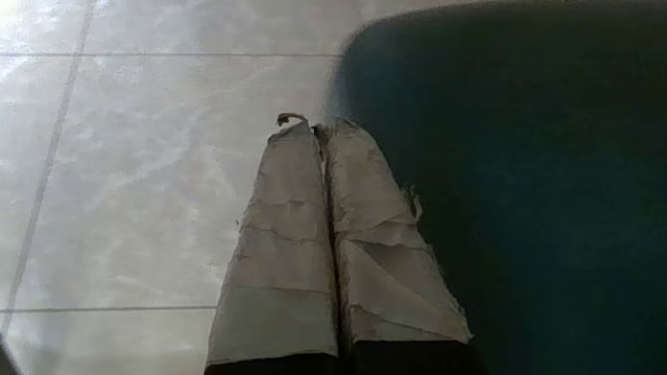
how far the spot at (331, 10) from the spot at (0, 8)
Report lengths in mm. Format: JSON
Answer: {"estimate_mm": 750}
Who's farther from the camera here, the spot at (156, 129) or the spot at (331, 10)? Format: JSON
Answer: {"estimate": "spot at (331, 10)"}
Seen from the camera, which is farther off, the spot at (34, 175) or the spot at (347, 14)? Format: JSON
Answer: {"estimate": "spot at (347, 14)"}
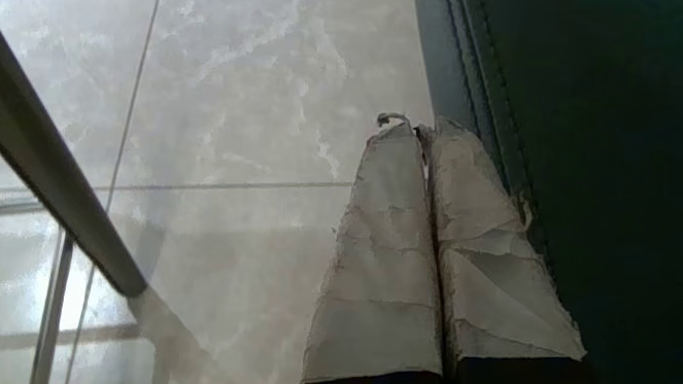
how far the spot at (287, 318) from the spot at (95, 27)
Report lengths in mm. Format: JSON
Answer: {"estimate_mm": 614}
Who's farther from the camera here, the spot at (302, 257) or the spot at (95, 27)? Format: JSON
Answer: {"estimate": "spot at (95, 27)"}
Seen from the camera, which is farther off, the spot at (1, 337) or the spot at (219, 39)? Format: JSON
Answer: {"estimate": "spot at (219, 39)"}
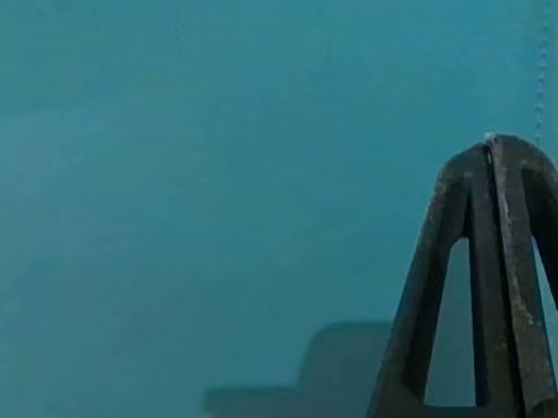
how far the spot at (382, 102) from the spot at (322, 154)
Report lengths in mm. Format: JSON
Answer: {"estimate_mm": 20}
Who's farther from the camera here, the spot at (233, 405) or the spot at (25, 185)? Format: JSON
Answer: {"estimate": "spot at (25, 185)"}
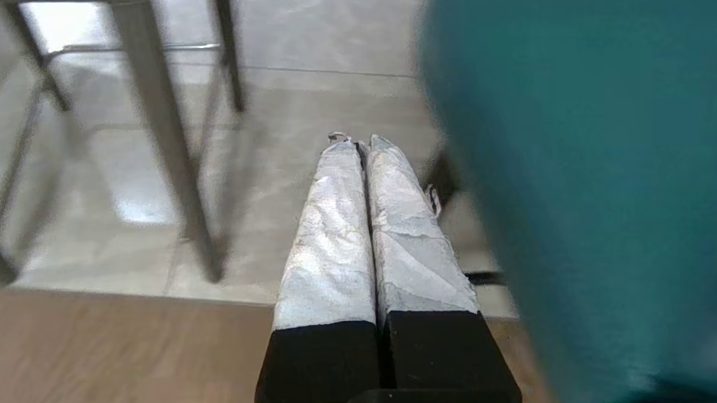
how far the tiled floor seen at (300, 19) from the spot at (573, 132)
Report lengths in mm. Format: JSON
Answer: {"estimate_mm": 1182}
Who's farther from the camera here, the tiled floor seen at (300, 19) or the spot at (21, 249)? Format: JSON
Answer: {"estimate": "tiled floor seen at (300, 19)"}
